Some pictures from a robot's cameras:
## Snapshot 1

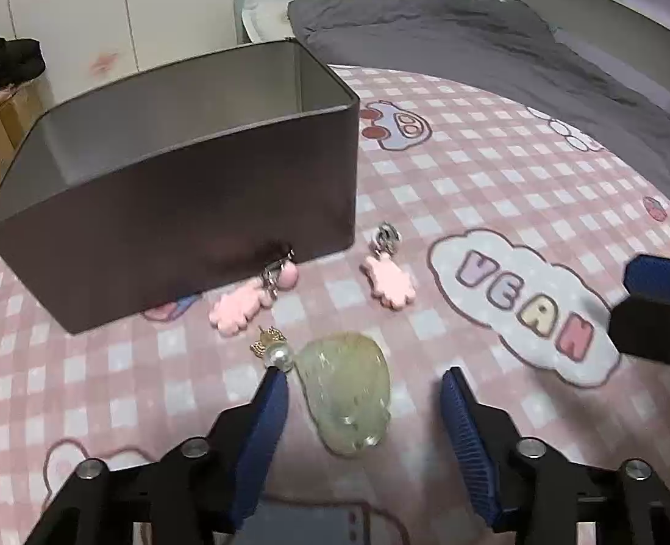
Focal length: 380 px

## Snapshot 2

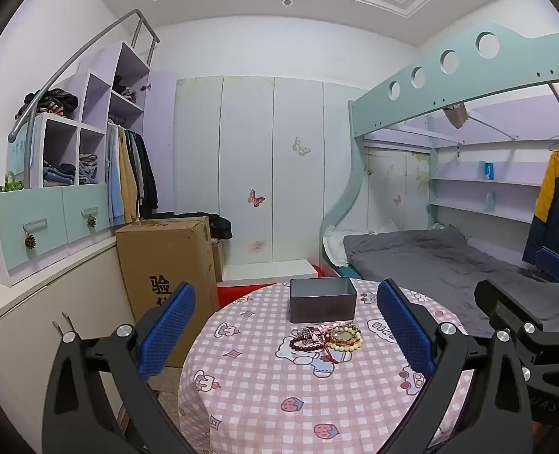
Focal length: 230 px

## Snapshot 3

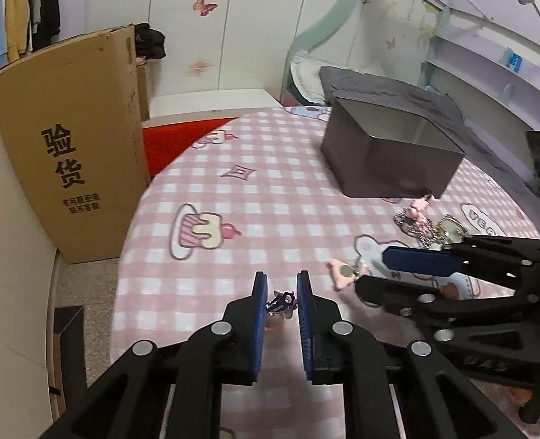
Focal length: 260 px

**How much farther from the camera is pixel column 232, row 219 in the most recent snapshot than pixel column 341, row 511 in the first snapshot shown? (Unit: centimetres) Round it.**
10 centimeters

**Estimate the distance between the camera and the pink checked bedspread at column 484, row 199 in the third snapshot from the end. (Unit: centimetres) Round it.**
18 centimeters

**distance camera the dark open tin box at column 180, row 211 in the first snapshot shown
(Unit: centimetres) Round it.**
12 centimeters

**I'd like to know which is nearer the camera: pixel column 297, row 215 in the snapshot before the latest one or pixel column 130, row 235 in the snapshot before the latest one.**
pixel column 130, row 235 in the snapshot before the latest one

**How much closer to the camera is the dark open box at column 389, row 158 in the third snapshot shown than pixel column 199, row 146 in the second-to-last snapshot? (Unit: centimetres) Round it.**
131 centimeters

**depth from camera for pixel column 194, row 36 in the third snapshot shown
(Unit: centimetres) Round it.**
101 centimeters

